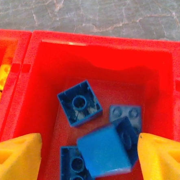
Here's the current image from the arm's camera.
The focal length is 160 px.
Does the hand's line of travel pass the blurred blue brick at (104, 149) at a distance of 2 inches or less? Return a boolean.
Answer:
true
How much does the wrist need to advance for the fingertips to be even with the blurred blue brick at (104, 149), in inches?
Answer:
0.7
